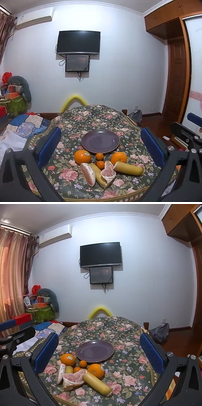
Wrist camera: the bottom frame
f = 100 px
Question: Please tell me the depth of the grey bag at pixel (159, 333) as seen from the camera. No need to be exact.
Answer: Roughly 51 in.

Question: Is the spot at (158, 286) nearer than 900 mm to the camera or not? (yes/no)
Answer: No.

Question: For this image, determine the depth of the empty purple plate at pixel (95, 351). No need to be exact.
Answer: I'd say 18 in.

